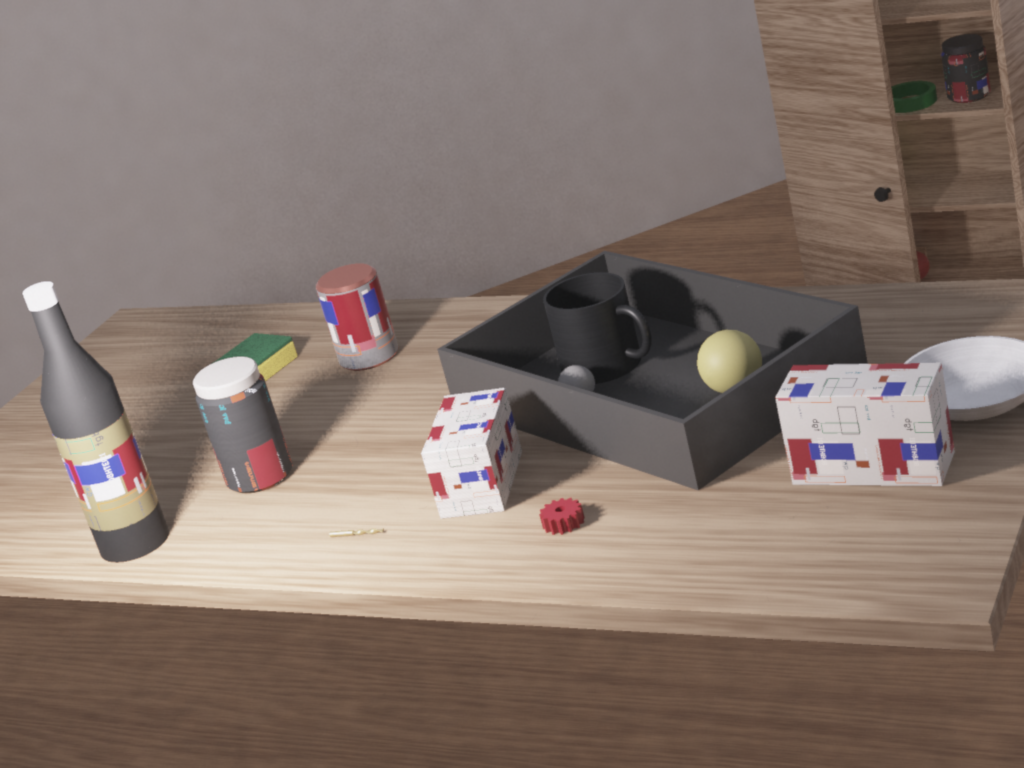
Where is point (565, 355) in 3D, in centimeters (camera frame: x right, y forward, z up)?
(5.9, 206.1, 3.1)

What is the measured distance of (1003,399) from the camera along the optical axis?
1.824 meters

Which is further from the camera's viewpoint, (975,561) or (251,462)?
(251,462)

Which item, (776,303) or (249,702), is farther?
(249,702)

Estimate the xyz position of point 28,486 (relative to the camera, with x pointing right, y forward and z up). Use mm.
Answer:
(-559, 2175, -118)

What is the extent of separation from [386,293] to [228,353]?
224.7 centimetres

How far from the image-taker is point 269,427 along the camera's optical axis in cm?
200.7

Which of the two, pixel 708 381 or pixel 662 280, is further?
pixel 662 280

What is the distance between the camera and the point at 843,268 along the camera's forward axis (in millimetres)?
3590

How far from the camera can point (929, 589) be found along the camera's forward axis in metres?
1.585

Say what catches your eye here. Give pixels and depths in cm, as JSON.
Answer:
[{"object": "box", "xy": [472, 453], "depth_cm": 184.0}, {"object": "mug", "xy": [596, 325], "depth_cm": 202.8}]

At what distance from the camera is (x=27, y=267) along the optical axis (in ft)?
13.868

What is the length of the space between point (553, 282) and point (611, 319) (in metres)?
0.140

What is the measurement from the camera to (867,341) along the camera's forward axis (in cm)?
200.5

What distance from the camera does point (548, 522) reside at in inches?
71.13

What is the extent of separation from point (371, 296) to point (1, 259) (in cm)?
222.6

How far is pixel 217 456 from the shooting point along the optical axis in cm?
202.1

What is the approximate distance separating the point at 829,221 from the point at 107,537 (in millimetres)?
1962
